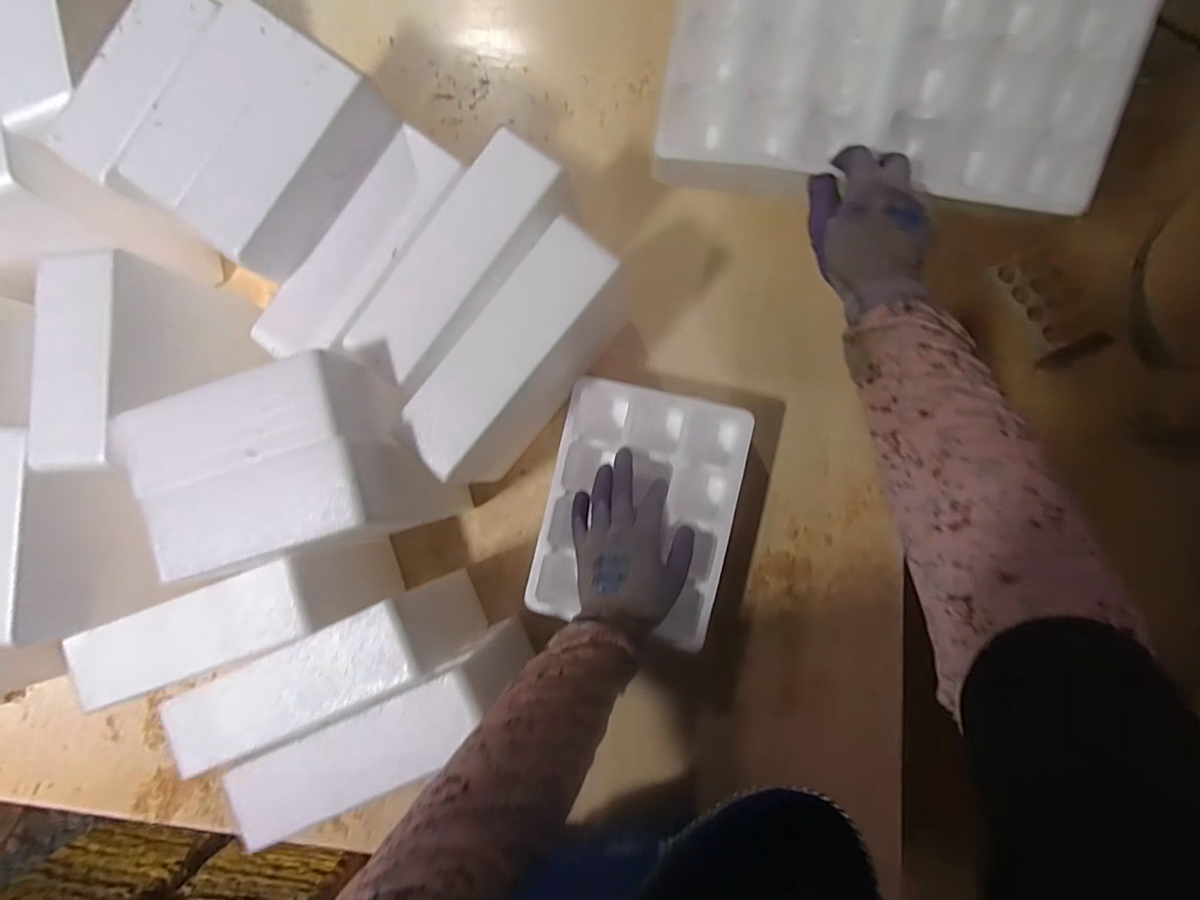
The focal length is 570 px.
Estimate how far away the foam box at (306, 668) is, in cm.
55.4
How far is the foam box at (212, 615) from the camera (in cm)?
57.3
